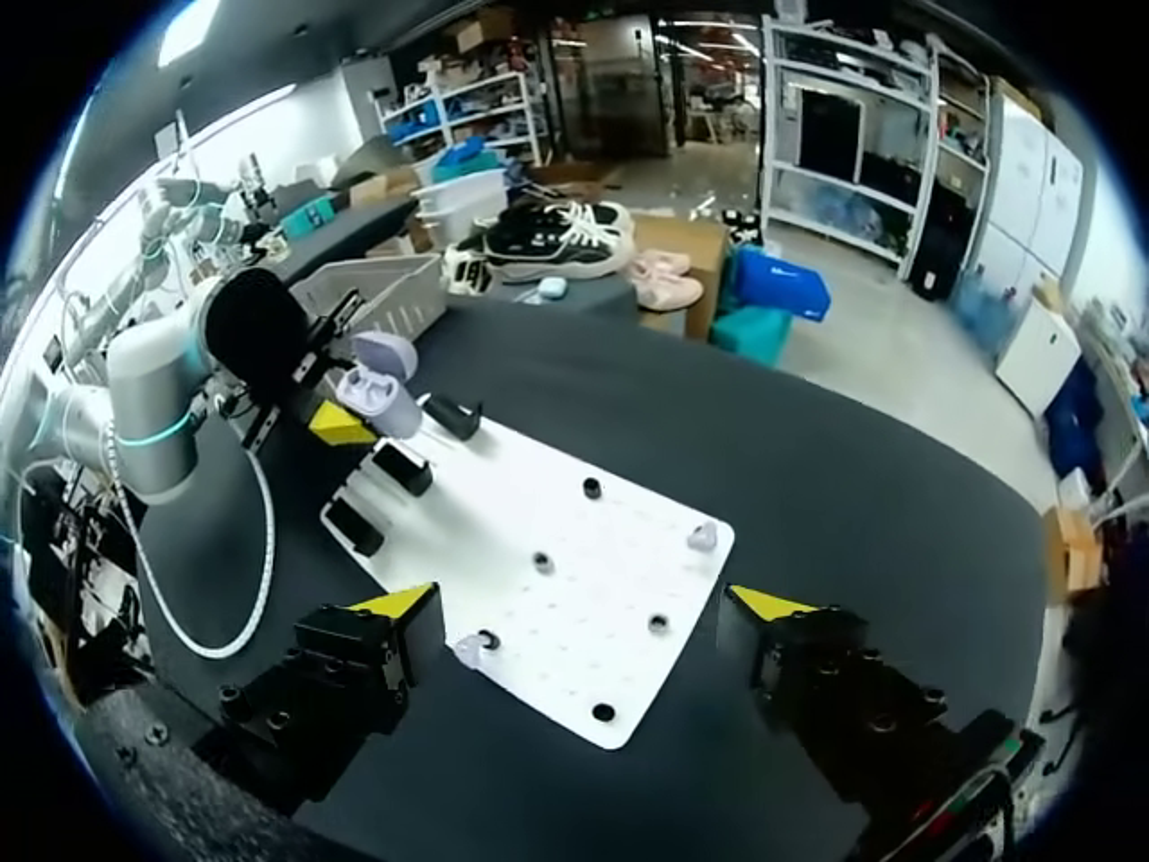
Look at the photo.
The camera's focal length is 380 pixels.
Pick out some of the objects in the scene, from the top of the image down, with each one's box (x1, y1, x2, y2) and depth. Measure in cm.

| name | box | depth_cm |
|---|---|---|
| cardboard box | [350, 165, 420, 208] | 168.7 |
| cardboard box | [634, 214, 729, 341] | 98.7 |
| black and white sneaker | [485, 217, 634, 282] | 64.5 |
| blue plastic bin | [734, 246, 831, 321] | 103.8 |
| pink shoe | [637, 250, 691, 277] | 85.2 |
| pink shoe | [628, 255, 704, 312] | 77.0 |
| white perforated board | [321, 417, 734, 749] | 22.2 |

